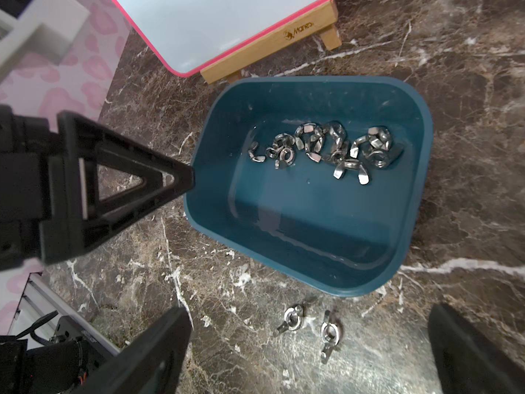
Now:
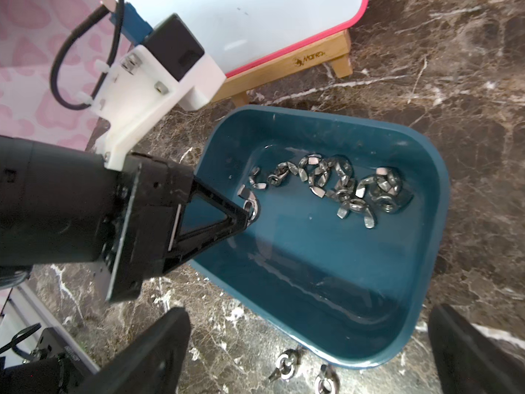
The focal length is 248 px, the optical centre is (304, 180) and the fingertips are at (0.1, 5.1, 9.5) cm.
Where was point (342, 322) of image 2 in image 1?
[341, 270]
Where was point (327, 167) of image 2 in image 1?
[322, 134]
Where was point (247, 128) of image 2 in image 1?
[242, 104]
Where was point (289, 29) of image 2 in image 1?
[278, 4]
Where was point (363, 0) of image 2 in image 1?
out of view
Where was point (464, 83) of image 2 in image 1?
[447, 41]
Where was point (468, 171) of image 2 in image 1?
[453, 121]
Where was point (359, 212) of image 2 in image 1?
[353, 169]
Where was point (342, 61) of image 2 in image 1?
[331, 33]
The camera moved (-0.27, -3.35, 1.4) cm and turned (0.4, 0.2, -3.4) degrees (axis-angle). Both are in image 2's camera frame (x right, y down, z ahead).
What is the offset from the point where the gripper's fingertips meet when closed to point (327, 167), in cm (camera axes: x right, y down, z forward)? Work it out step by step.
Same point in image 1: (322, 134)
Lens distortion: small, but non-square pixels can throw off triangulation
Estimated depth ≈ 27.0 cm
Right of the camera ≈ 2.6 cm
Down from the camera ≈ -1.3 cm
From the fingertips = (right, down, depth) - fingertips = (2.6, -1.3, 27.0) - (0.1, 5.1, 9.5) = (2.5, -6.4, 17.5) cm
Between the fingers? no
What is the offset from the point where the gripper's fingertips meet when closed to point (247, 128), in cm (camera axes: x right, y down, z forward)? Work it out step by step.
Same point in image 1: (242, 104)
Lens distortion: small, but non-square pixels can throw off triangulation
Estimated depth ≈ 29.3 cm
Right of the camera ≈ -6.8 cm
Down from the camera ≈ -5.8 cm
From the fingertips = (right, down, depth) - fingertips = (-6.8, -5.8, 29.3) - (0.1, 5.1, 9.5) = (-6.9, -10.9, 19.8) cm
Between the fingers? no
